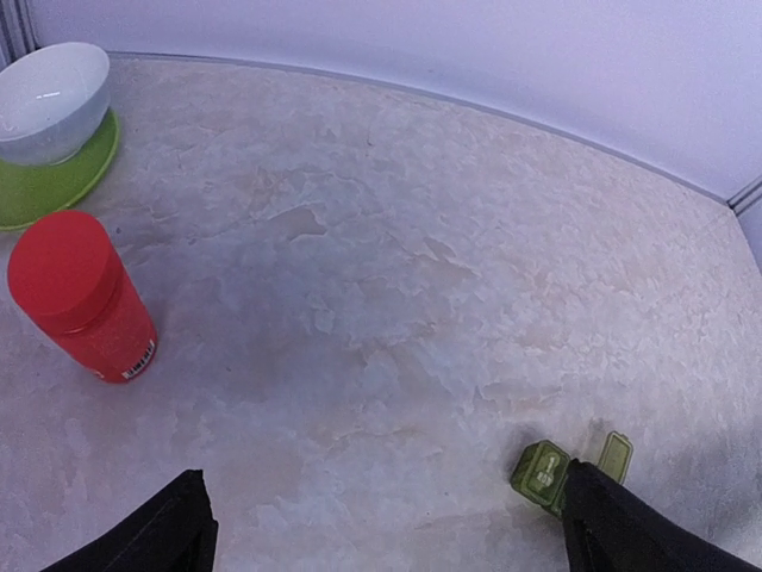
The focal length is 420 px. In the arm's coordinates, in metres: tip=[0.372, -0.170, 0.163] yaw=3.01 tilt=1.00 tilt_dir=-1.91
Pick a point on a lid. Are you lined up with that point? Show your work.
Lid: at (64, 267)
Going straight down, the gripper lands at: (308, 497)
Error right in the picture ~ -0.122 m
Error up in the picture ~ 0.074 m
Picture right, in the arm's axes = (cos(yaw), sin(yaw)) = (cos(3.01), sin(3.01)) = (-0.991, 0.131)
Picture up, in the arm's axes = (-sin(yaw), cos(yaw)) = (-0.131, -0.991)
Move = error right * picture right + error up * picture up = -0.122 * (-0.991, 0.131) + 0.074 * (-0.131, -0.991) = (0.111, -0.089) m
New position = tip + move = (0.372, -0.170) + (0.111, -0.089) = (0.483, -0.259) m
Length of the move = sqrt(0.111**2 + (-0.089)**2) = 0.142 m
Lined up (within 0.02 m)? 0.142 >= 0.02, so no
